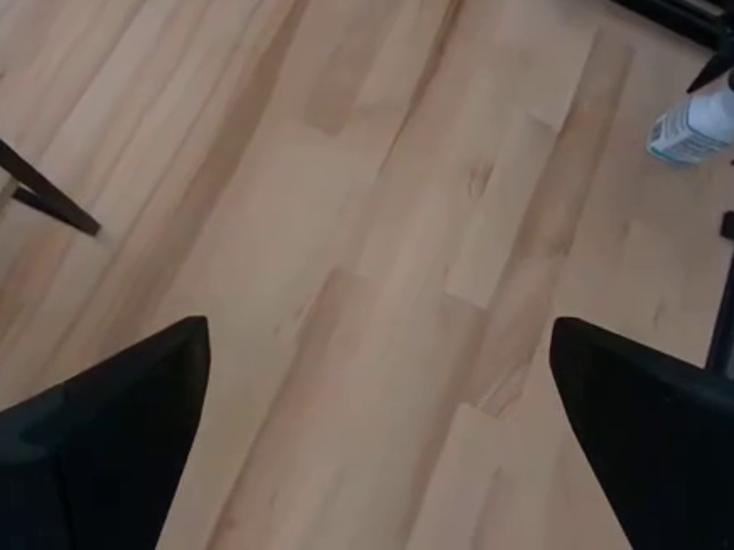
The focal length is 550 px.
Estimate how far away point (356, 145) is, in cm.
48.4
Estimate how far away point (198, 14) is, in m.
0.49
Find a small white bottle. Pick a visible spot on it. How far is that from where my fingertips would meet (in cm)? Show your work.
Where the fingertips would meet: at (390, 346), depth ≈ 11.0 cm
Small white bottle: at (701, 127), depth ≈ 45.8 cm
Forward = object depth - fingertip depth = 45.8 - 11.0 = 34.8 cm
Right of the fingertips ≈ 29.6 cm
Down from the fingertips ≈ -12.4 cm
Distance = √(forward² + right² + down²) = √(34.8² + 29.6² + (-12.4)²) = 47.3 cm
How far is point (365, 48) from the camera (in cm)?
50.7
